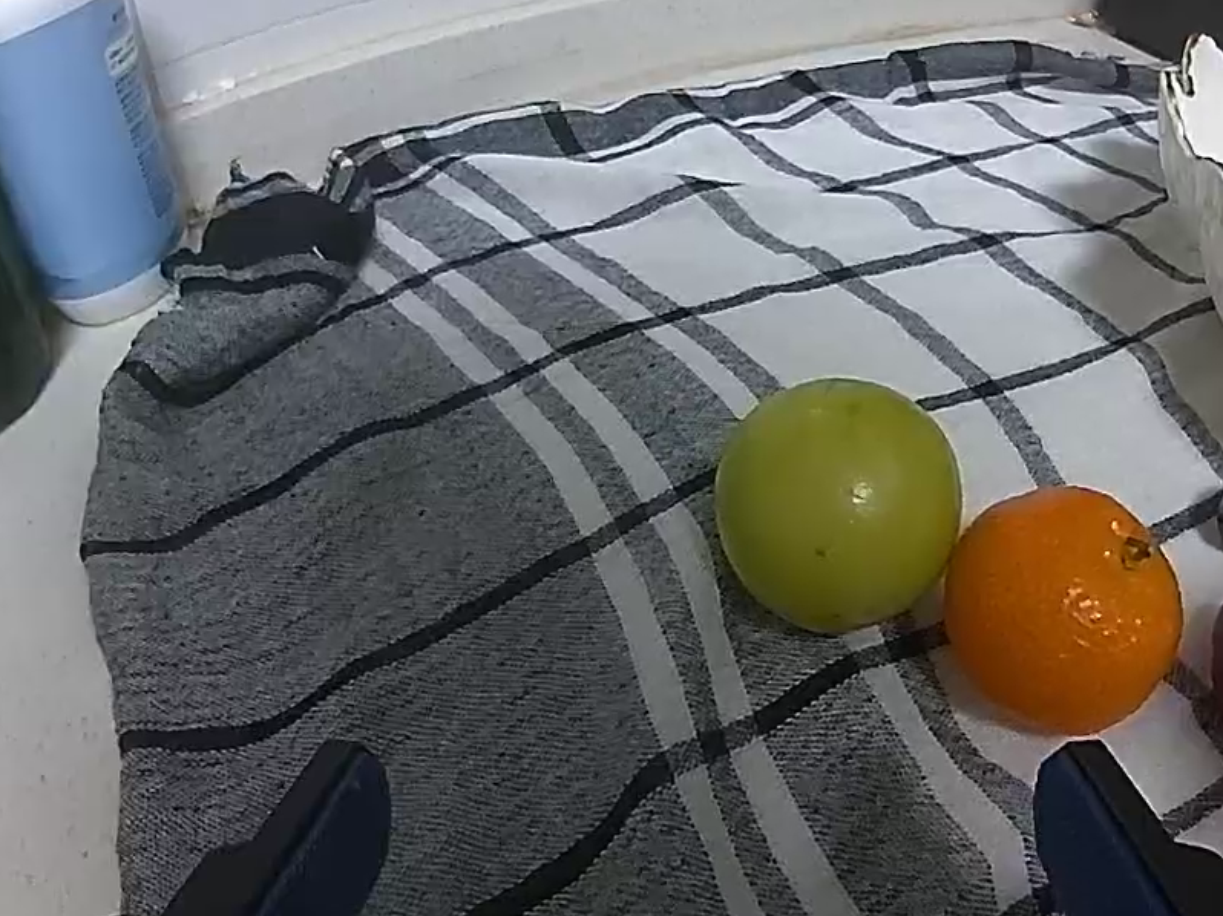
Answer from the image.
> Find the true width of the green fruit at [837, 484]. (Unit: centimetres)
I'd put it at 4.6 centimetres.
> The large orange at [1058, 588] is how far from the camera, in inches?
That's 6.1 inches.
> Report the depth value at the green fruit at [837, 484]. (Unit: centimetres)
The camera is 16.7 centimetres from the green fruit at [837, 484].
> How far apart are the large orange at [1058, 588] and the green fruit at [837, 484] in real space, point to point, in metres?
It comes to 0.043 metres.
